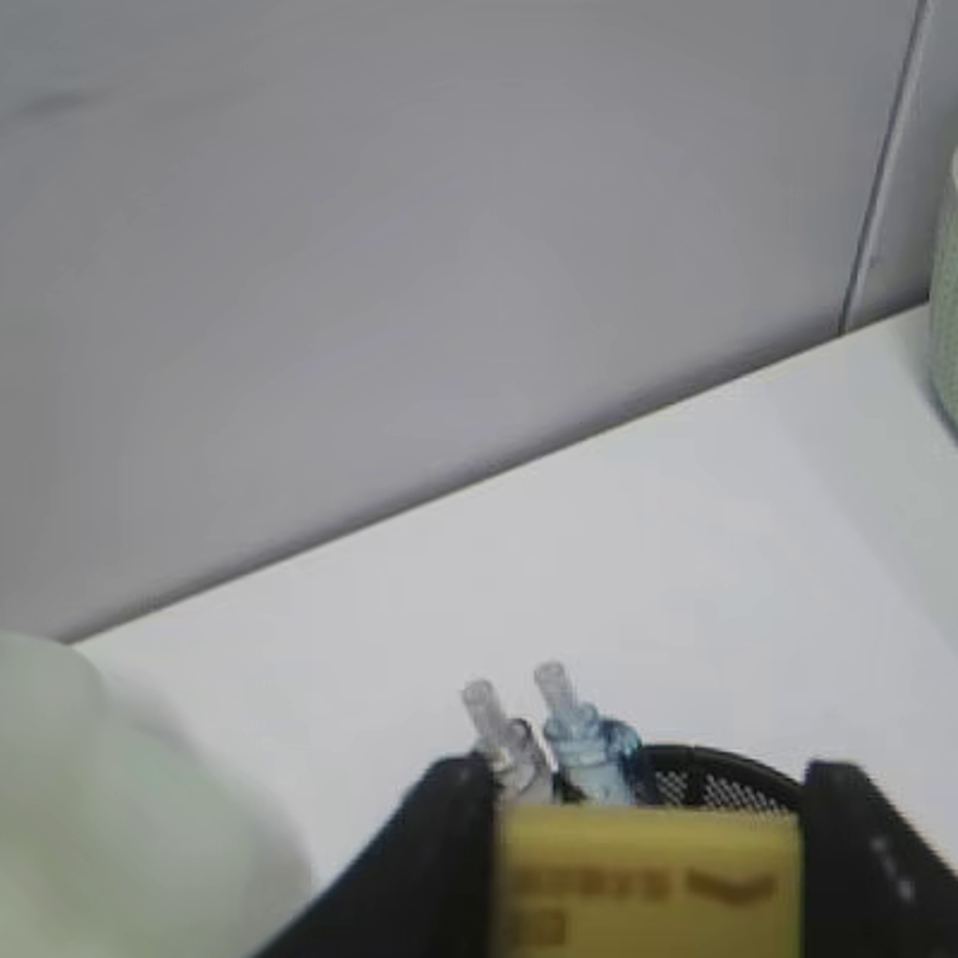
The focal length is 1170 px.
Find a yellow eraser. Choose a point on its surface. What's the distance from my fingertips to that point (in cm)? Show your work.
Where the fingertips would meet: pixel (644, 878), depth ≈ 12.0 cm
Yellow eraser: pixel (647, 923), depth ≈ 11.0 cm
Ahead = object depth - fingertip depth = 11.0 - 12.0 = -1.0 cm
Right of the fingertips ≈ 0.0 cm
Down from the fingertips ≈ 0.1 cm
Straight-line distance = sqrt(ahead^2 + right^2 + down^2) = sqrt((-1.0)^2 + 0.0^2 + 0.1^2) = 1.0 cm
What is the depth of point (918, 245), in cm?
42.4
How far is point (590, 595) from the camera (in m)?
0.36
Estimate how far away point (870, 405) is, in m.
0.42
